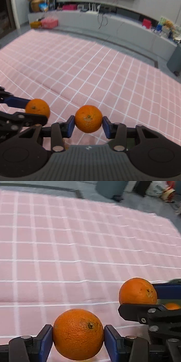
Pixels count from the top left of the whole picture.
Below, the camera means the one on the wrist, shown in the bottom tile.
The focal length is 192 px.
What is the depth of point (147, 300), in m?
0.183
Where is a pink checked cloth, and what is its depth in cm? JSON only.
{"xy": [2, 256], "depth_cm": 31.2}
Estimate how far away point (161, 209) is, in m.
1.809
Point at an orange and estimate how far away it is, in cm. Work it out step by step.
Pixel: (78, 334)
Edge pixels: (78, 308), (78, 361)
Span in the image = 361 - 308 = 53 px
Physical span ≈ 4.2 cm
Distance = focal length * physical span / span in the image = 192 * 4.2 / 53 = 15.2 cm
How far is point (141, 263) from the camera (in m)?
0.421
